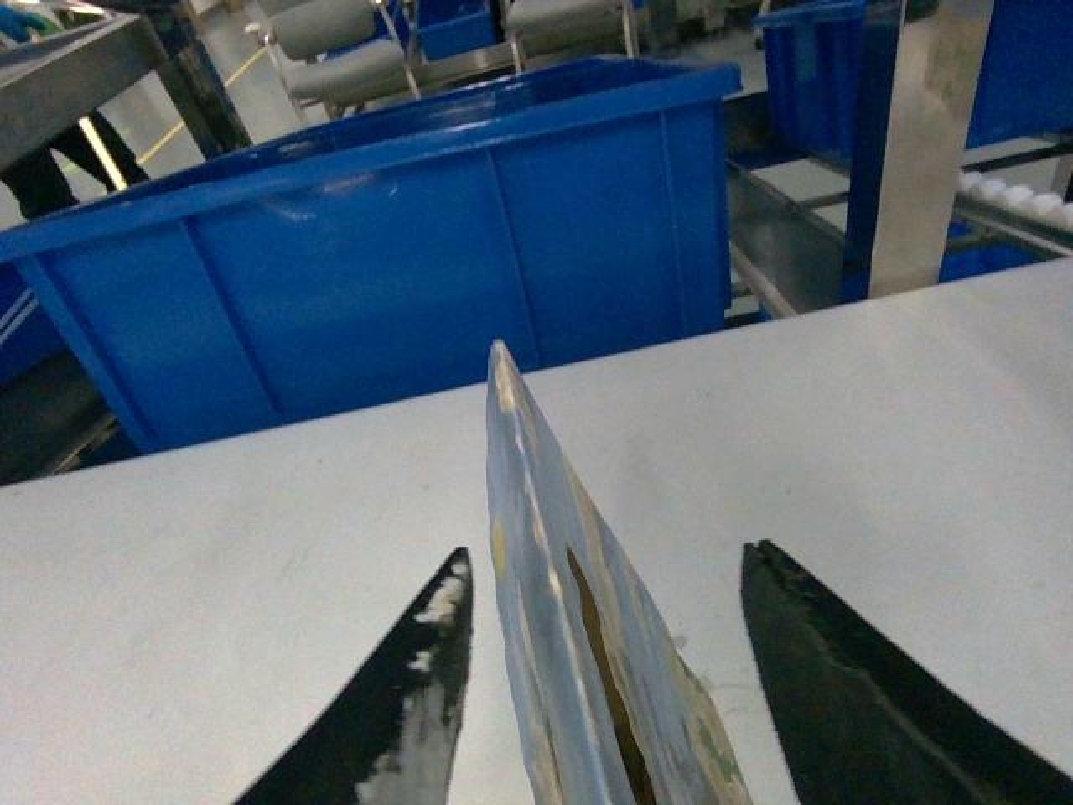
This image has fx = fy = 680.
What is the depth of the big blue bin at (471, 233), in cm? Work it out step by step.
Physical size: about 43.9 cm
Edges: (57, 323), (725, 179)
Size in pixels = sqrt((725 - 57)^2 + (323 - 179)^2) = 683 px
Distance from the camera = focal length * physical size / size in pixels = 680 * 43.9 / 683 = 43.7 cm
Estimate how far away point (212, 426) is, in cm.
47.8
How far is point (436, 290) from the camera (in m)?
0.431
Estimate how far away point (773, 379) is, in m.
0.340
